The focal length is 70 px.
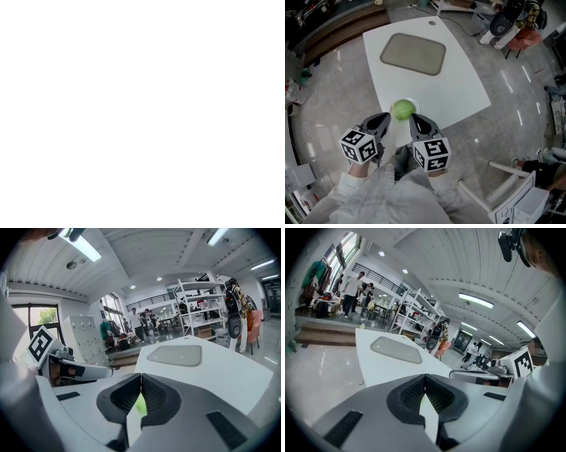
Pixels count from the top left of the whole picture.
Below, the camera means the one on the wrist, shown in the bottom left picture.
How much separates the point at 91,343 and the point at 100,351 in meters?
0.40

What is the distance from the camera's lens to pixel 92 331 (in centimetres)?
194.3

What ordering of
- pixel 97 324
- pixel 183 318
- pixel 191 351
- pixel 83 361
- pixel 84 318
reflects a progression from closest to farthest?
pixel 191 351 < pixel 83 361 < pixel 84 318 < pixel 183 318 < pixel 97 324

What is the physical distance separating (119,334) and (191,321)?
3149 millimetres

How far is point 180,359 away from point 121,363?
6.731ft

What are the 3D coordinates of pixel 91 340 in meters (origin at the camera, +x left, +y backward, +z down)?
(1.453, -1.839, 0.024)

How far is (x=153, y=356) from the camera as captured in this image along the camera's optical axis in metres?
0.50

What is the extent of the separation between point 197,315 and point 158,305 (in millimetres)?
3357

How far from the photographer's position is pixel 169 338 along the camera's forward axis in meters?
2.42

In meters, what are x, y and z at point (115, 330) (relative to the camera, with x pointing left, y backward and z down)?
(1.226, -3.309, -0.485)

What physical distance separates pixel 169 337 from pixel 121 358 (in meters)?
1.94

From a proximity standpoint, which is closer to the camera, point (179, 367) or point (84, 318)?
point (179, 367)

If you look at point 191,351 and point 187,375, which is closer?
point 187,375

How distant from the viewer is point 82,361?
144.0cm

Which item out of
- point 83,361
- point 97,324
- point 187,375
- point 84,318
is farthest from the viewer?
point 97,324

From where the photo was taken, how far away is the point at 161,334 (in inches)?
124.30

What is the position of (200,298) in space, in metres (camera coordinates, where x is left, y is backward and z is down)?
(-1.828, -1.524, -1.277)

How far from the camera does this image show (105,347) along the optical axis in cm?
292.9

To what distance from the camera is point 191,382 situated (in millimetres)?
202

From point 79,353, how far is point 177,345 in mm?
2049

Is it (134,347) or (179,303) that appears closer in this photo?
(179,303)

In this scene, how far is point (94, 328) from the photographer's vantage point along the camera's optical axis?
2.03m

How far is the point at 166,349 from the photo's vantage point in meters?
0.55
